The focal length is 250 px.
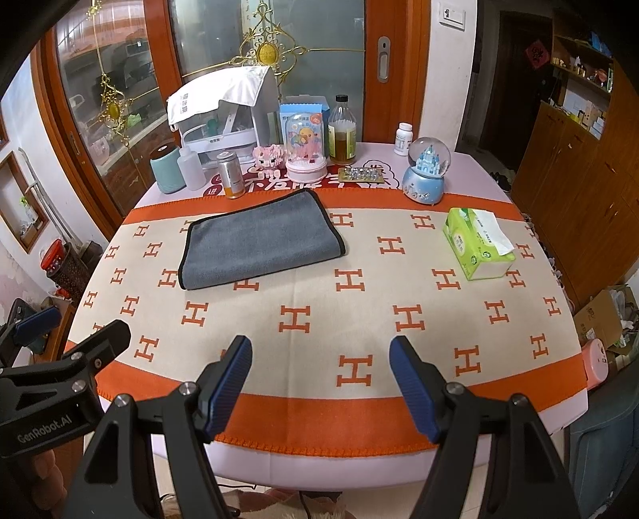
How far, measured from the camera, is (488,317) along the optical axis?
34.0cm

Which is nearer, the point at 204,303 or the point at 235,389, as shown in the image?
the point at 235,389

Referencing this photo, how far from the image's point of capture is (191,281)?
37.8cm

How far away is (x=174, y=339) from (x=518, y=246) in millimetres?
730

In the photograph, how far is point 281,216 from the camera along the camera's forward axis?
48.0cm

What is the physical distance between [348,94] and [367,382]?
79.6 cm

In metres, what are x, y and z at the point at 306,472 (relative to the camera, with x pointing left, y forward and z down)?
(0.017, 0.230, 0.245)

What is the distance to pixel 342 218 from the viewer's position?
488mm

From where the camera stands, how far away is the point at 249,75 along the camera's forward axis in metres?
0.46

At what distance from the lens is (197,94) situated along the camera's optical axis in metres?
0.46

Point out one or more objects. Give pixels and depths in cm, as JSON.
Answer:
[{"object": "white appliance", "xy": [224, 116], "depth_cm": 53.4}, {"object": "green tissue box", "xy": [475, 244], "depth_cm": 35.9}, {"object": "snow globe", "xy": [425, 172], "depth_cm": 46.7}, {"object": "teal jar", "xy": [167, 170], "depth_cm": 54.3}, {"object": "can", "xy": [231, 176], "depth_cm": 50.6}]

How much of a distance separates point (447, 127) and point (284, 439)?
3.128 ft

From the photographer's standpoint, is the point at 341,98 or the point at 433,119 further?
the point at 433,119

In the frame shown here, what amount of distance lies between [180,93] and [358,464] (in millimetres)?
901

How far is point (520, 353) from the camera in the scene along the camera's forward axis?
29.3 centimetres

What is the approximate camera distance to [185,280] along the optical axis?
0.37m

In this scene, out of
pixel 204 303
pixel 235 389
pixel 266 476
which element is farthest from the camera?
pixel 204 303

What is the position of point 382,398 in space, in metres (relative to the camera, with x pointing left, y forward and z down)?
(-0.081, 0.284, 0.163)
